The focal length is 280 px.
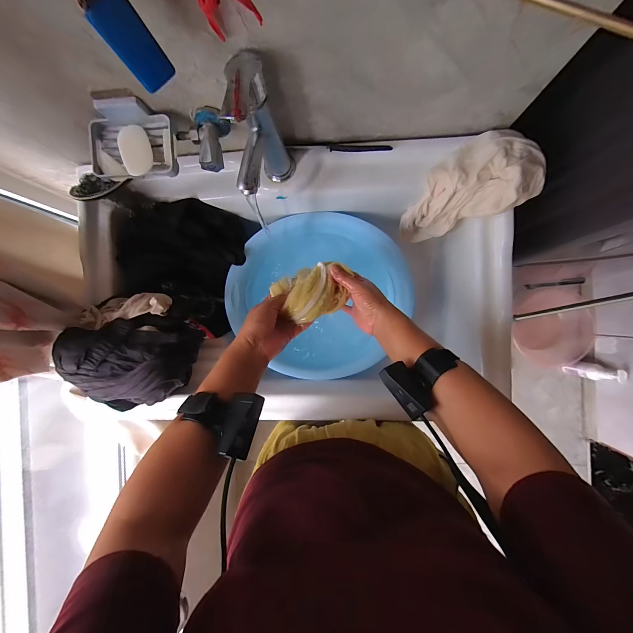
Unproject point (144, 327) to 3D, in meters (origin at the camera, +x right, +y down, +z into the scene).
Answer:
(-0.312, 0.020, 0.516)

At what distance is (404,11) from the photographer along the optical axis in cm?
29.5

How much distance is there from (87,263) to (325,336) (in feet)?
1.66

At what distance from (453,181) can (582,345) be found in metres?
1.15

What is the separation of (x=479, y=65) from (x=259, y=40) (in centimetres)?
26.7

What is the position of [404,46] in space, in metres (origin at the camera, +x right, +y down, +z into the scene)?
(0.103, -0.315, 0.331)

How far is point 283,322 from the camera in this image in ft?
1.51

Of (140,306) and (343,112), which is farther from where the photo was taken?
(140,306)

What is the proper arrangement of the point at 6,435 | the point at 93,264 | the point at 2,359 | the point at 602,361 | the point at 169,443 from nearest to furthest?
1. the point at 169,443
2. the point at 2,359
3. the point at 93,264
4. the point at 6,435
5. the point at 602,361

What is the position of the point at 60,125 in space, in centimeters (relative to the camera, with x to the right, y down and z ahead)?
(-41.7, -31.1, 46.3)

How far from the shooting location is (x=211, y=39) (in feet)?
1.03

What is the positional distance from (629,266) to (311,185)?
3.850 feet

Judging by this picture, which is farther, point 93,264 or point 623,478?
point 623,478

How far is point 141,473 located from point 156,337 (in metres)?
0.29

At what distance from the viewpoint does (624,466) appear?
1.19 m

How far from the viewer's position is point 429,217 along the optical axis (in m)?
0.55

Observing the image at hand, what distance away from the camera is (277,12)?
293 mm

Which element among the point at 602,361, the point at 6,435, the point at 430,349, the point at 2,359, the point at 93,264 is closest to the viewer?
the point at 430,349

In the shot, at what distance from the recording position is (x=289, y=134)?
486mm

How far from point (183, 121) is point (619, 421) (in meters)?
1.61

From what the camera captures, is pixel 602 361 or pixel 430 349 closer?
pixel 430 349

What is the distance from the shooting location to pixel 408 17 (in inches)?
11.86

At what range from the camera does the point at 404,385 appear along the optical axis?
35.6cm
